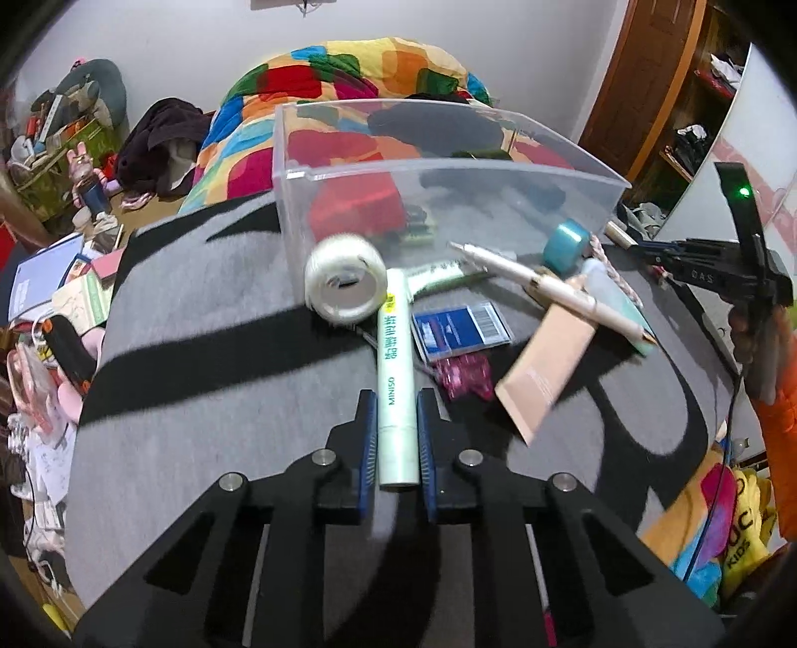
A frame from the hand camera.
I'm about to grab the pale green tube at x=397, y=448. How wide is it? 1.4cm
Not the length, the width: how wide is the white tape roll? 3.7cm
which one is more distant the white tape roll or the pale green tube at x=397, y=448 the white tape roll
